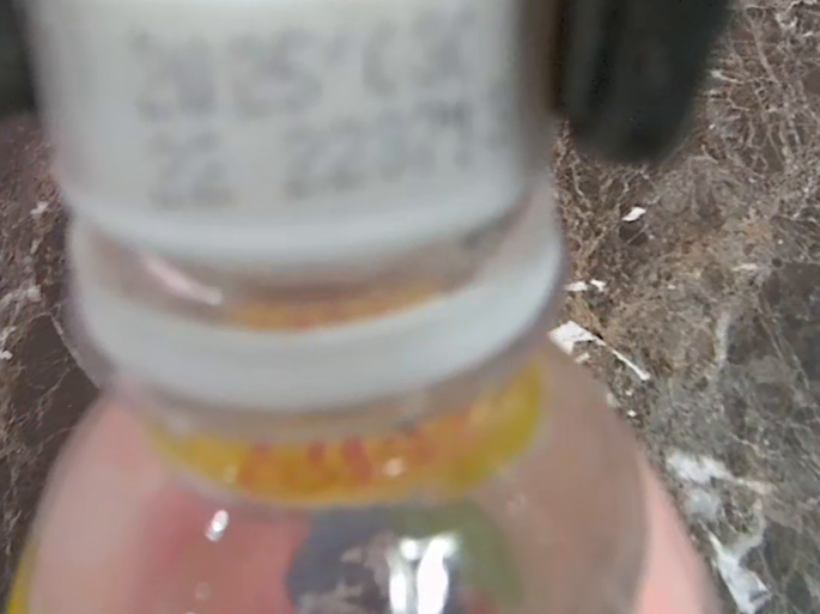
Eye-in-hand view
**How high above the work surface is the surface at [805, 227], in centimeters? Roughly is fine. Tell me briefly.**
Its height is 0cm.

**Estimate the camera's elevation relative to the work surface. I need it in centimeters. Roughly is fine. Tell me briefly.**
It's 25cm up.

